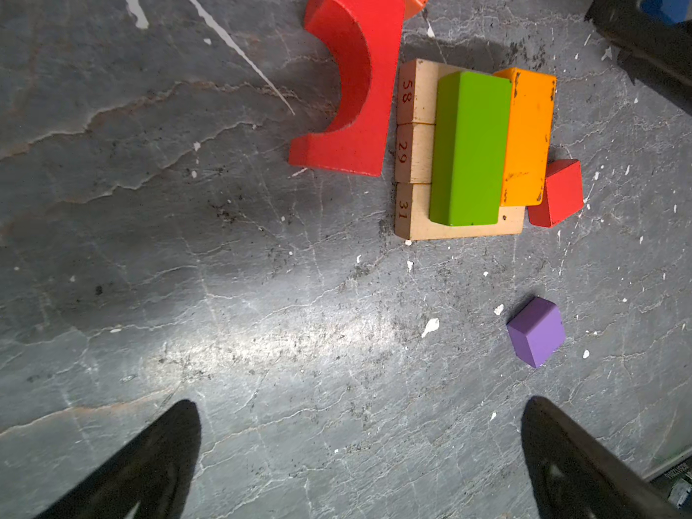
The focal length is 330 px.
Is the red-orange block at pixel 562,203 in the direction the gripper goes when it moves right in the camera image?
yes

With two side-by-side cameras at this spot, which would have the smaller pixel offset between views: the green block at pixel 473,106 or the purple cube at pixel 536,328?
the purple cube

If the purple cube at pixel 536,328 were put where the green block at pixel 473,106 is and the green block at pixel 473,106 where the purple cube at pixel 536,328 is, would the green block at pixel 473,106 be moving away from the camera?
yes

